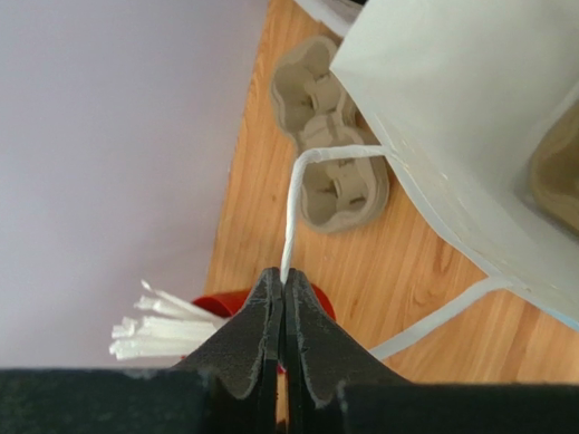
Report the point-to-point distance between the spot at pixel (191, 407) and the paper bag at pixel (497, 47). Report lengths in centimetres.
30.5 centimeters or so.
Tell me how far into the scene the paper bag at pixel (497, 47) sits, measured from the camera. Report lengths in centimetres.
About 28.4 centimeters from the camera.
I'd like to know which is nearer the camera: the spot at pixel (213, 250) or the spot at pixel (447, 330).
The spot at pixel (447, 330) is in front.
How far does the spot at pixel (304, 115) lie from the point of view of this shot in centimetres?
That's 56.1 centimeters.
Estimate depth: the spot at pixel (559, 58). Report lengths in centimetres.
Approximately 31.3 centimeters.
